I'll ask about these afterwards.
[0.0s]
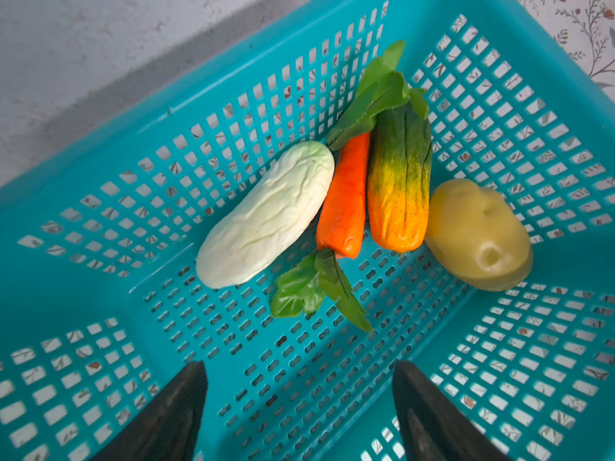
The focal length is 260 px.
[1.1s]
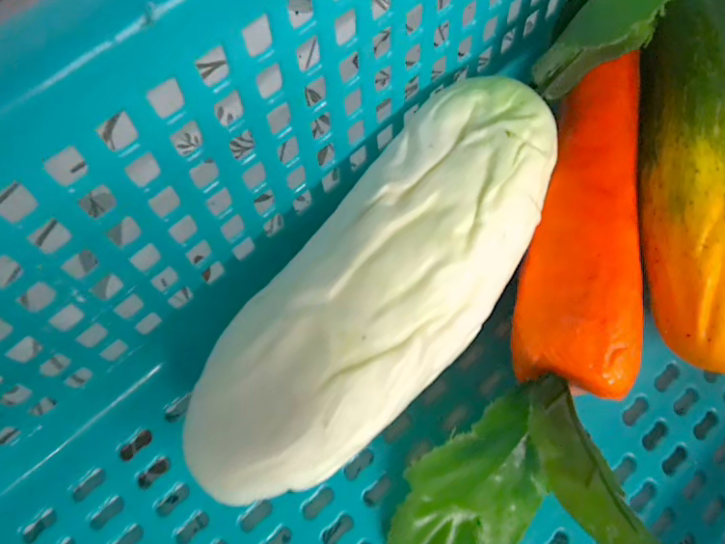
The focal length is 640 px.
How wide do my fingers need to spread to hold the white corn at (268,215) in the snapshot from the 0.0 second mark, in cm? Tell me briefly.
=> Best guess: 4.7 cm.
